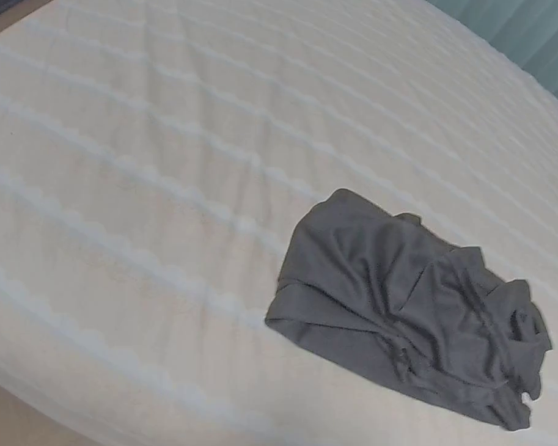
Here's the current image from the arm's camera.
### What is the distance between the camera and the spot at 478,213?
The depth is 41.2 cm.

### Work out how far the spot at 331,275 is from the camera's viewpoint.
The camera is 26.1 cm from the spot at 331,275.

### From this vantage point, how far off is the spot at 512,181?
The camera is 49.4 cm from the spot at 512,181.

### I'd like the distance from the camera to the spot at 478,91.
It's roughly 67.8 cm from the lens.

